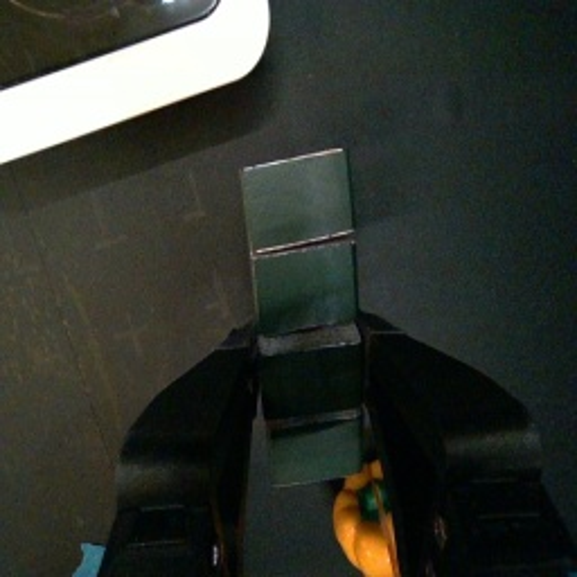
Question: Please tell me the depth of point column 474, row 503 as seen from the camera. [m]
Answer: 0.069 meters

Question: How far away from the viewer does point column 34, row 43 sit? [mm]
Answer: 163 millimeters

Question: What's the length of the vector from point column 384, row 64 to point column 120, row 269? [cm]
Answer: 16.1 centimeters

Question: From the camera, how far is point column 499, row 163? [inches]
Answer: 7.7 inches

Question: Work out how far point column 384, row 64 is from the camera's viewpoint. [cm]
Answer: 18.4 centimeters

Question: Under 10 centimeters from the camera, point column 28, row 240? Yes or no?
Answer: No

